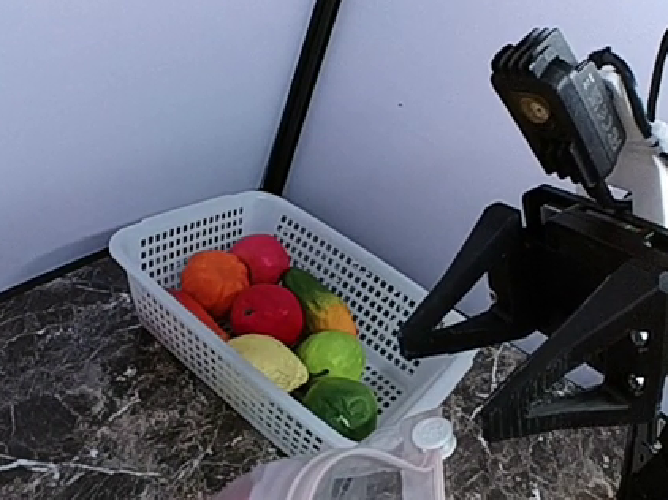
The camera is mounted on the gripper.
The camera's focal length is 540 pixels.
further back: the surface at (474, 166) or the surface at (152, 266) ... the surface at (474, 166)
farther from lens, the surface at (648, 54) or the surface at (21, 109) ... the surface at (648, 54)
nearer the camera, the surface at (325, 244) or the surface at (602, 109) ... the surface at (602, 109)
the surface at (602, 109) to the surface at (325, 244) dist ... 51.3 cm
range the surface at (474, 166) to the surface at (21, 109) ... 62.9 cm
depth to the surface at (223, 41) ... 70.4 cm
